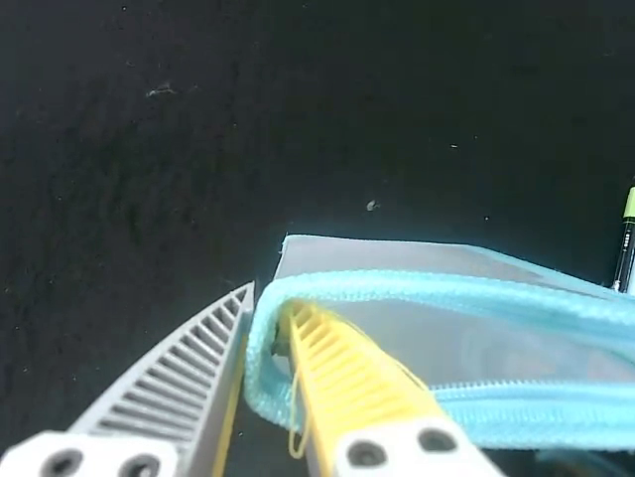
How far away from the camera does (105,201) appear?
285 mm

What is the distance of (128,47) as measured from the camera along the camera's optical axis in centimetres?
30.3

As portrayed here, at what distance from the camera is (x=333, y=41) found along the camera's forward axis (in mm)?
306

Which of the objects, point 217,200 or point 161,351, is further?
point 217,200

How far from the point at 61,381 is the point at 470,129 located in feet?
0.980

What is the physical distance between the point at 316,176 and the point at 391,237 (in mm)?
61

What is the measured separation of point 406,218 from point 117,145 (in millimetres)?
190

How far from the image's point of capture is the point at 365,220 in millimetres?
285

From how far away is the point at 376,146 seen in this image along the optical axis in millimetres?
294

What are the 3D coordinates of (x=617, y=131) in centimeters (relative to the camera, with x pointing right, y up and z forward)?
(20.8, 6.7, 30.2)

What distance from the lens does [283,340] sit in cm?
12.4

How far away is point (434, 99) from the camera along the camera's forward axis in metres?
0.301

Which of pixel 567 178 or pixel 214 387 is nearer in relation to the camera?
pixel 214 387

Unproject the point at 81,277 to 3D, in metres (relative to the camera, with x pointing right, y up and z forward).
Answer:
(-0.137, -0.027, 0.277)

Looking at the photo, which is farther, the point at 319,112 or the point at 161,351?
the point at 319,112

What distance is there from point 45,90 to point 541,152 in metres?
0.328

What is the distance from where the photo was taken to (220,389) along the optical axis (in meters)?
0.098

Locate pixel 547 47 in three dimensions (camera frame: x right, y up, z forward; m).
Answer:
(0.165, 0.127, 0.310)

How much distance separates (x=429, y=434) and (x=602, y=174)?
289mm

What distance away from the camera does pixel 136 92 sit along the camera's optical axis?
0.297 m

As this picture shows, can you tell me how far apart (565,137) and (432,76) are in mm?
97
